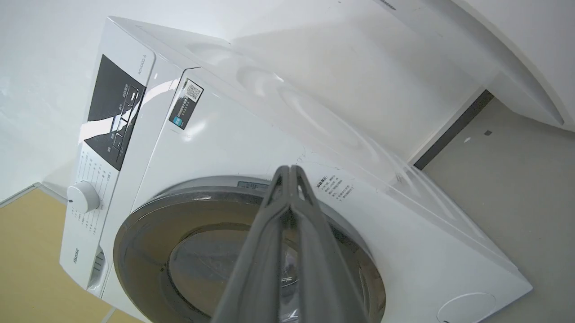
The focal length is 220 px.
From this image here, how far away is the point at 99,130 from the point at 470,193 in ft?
2.921

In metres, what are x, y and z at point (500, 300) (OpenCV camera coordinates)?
(0.426, 0.281, 0.412)

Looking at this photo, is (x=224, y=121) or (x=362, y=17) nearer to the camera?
(x=224, y=121)

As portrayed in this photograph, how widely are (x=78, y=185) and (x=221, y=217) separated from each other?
0.301 meters

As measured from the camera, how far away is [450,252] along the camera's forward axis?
1.187 ft

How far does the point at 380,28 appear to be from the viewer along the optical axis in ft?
2.168

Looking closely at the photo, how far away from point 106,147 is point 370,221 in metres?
0.451

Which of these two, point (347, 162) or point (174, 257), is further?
point (174, 257)

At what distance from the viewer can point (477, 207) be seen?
1.908 feet

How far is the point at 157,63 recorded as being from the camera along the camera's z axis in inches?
11.72

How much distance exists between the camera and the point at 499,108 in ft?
2.176

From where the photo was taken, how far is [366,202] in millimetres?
325

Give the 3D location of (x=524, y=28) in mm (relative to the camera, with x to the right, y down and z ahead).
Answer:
(403, -222, 347)

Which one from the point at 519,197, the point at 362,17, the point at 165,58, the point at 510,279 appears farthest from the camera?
the point at 362,17

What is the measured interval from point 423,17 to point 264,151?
15.35 inches

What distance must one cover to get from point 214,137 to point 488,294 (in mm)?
579

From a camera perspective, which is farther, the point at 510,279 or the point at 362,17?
the point at 362,17

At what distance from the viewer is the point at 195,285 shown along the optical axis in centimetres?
47.1

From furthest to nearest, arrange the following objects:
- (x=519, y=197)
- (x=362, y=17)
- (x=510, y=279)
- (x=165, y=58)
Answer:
(x=362, y=17)
(x=519, y=197)
(x=510, y=279)
(x=165, y=58)

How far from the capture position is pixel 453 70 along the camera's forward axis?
694 millimetres

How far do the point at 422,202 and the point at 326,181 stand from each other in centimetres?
21.7

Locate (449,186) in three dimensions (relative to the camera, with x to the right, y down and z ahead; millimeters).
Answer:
(519, 87, 691)

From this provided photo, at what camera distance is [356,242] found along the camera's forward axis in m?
0.315
